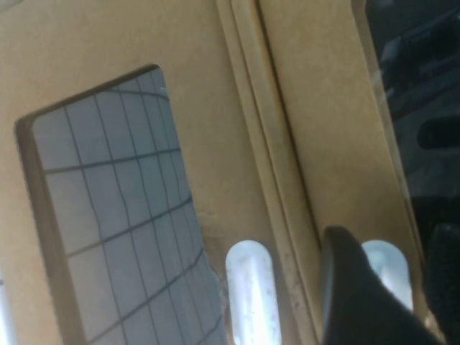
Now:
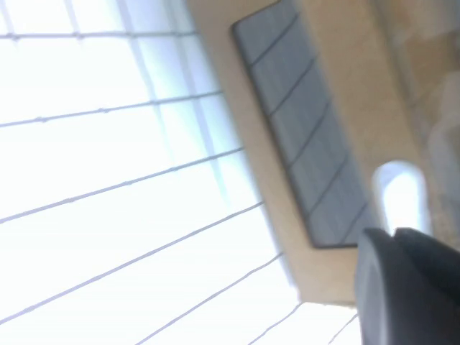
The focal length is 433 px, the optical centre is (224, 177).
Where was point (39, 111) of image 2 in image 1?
out of view
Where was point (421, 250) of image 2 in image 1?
on the gripper
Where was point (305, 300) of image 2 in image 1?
out of view
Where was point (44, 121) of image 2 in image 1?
out of view
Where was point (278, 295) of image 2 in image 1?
out of view
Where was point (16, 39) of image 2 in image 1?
out of view
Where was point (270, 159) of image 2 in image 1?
out of view
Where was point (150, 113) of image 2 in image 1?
out of view
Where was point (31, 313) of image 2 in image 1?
out of view
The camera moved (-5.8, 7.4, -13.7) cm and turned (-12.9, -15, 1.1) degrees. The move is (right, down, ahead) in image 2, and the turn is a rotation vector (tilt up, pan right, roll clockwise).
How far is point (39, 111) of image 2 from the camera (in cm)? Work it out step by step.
Match in image 1: out of view, so can't triangulate
Depth ~ 24.9 cm
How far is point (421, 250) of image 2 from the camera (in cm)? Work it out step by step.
Match in image 1: it moves with the camera, so can't triangulate
Depth ~ 9.9 cm
